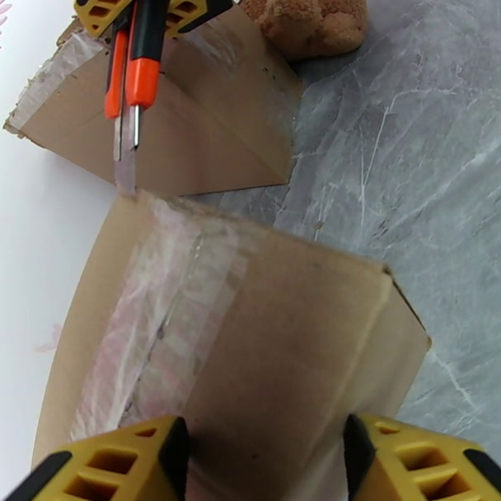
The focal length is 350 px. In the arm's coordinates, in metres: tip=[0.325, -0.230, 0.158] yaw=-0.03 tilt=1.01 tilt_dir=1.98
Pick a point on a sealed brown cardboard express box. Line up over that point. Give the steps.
Sealed brown cardboard express box: at (278, 330)
Spot straight below the gripper: (278, 428)
Error right in the image ≈ 0.006 m
Error up in the image ≈ 0.027 m
Image right, in the arm's axes = (cos(yaw), sin(yaw)) = (cos(-0.03), sin(-0.03)) = (1.000, -0.030)
Image up, in the arm's axes = (-sin(yaw), cos(yaw)) = (0.030, 1.000)
Move = error right · image right + error up · image up = 0.006 · (1.000, -0.030) + 0.027 · (0.030, 1.000) = (0.007, 0.027) m
New position = tip + move = (0.325, -0.230) + (0.007, 0.027) = (0.332, -0.203) m
Distance to move = √(0.007² + 0.027²) = 0.028 m
Lined up to begin with (within 0.02 m)? 0.028 ≥ 0.02, so no
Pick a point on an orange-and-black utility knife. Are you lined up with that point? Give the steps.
Orange-and-black utility knife: at (137, 82)
Spot straight below the gripper: (278, 428)
Error right in the image ≈ -0.036 m
Error up in the image ≈ 0.120 m
Image right, in the arm's axes = (cos(yaw), sin(yaw)) = (cos(-0.03), sin(-0.03)) = (1.000, -0.030)
Image up, in the arm's axes = (-sin(yaw), cos(yaw)) = (0.030, 1.000)
Move = error right · image right + error up · image up = -0.036 · (1.000, -0.030) + 0.120 · (0.030, 1.000) = (-0.032, 0.121) m
New position = tip + move = (0.325, -0.230) + (-0.032, 0.121) = (0.293, -0.109) m
Distance to move = √((-0.032)² + 0.121²) = 0.125 m
Lined up (within 0.02 m)? 0.125 ≥ 0.02, so no
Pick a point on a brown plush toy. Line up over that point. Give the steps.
Brown plush toy: at (310, 25)
Spot straight below the gripper: (278, 428)
Error right in the image ≈ -0.002 m
Error up in the image ≈ 0.305 m
Image right, in the arm's axes = (cos(yaw), sin(yaw)) = (cos(-0.03), sin(-0.03)) = (1.000, -0.030)
Image up, in the arm's axes = (-sin(yaw), cos(yaw)) = (0.030, 1.000)
Move = error right · image right + error up · image up = -0.002 · (1.000, -0.030) + 0.305 · (0.030, 1.000) = (0.007, 0.305) m
New position = tip + move = (0.325, -0.230) + (0.007, 0.305) = (0.332, 0.075) m
Distance to move = √(0.007² + 0.305²) = 0.305 m
Lined up to begin with (within 0.02 m)? 0.305 ≥ 0.02, so no
